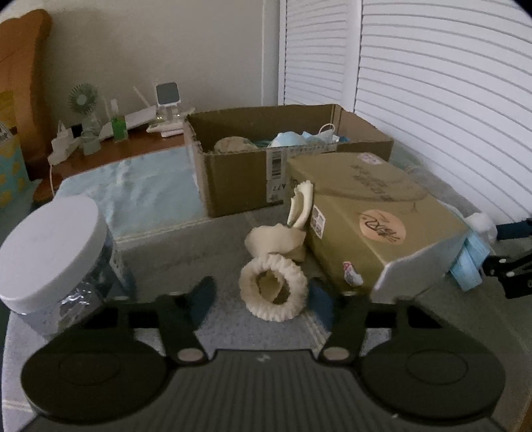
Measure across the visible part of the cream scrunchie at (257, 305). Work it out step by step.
Actual span ≈ 4.4 cm
Edges: (266, 255), (281, 321)
Apparent span = √((281 - 266)² + (321 - 255)²) = 68 px
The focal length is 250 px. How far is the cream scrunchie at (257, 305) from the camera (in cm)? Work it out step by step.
Depth = focal length × actual span / apparent span = 250 × 4.4 / 68 = 16.2 cm
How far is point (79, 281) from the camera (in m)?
0.103
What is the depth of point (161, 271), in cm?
18.4
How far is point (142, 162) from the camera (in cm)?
34.2
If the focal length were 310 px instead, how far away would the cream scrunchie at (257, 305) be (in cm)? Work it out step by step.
Depth = focal length × actual span / apparent span = 310 × 4.4 / 68 = 20.1 cm
